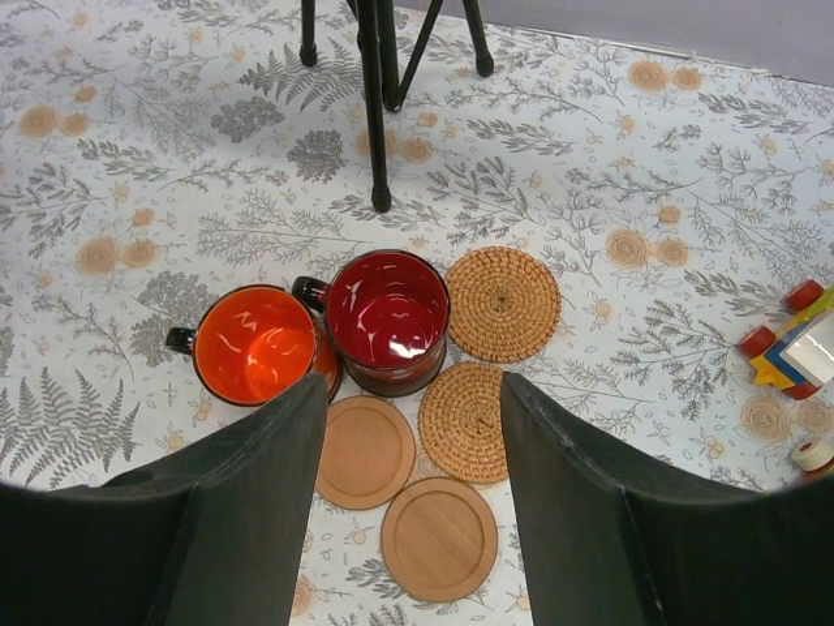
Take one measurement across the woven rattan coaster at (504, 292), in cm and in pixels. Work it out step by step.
True size ≈ 10.5 cm
Opposite edges: (503, 248), (503, 361)
Size in the image = 361 - 248 = 113 px
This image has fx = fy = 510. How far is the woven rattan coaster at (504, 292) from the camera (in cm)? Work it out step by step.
Depth = focal length * true size / size in the image = 510 * 10.5 / 113 = 47.4 cm
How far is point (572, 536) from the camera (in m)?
0.08
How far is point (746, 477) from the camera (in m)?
0.40
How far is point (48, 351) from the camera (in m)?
0.45
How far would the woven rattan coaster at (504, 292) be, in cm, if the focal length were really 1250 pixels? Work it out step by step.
Depth = focal length * true size / size in the image = 1250 * 10.5 / 113 = 116.2 cm
